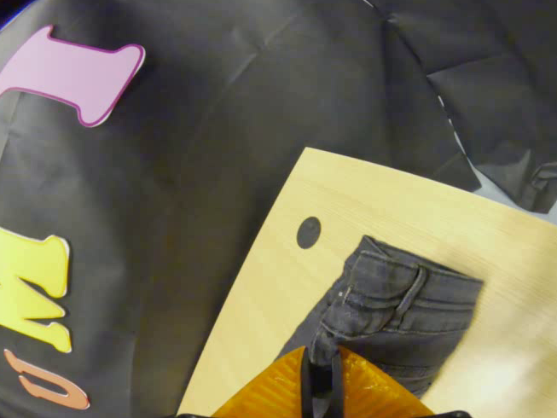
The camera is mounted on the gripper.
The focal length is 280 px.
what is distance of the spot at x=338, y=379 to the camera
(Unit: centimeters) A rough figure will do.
9 cm
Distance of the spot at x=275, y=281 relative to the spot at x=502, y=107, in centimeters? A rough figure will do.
78 cm
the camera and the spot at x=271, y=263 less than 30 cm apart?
no
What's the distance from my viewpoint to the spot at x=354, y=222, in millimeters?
358 mm
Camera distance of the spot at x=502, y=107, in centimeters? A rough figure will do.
53 cm
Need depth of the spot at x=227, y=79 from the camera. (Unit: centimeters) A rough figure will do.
45 cm
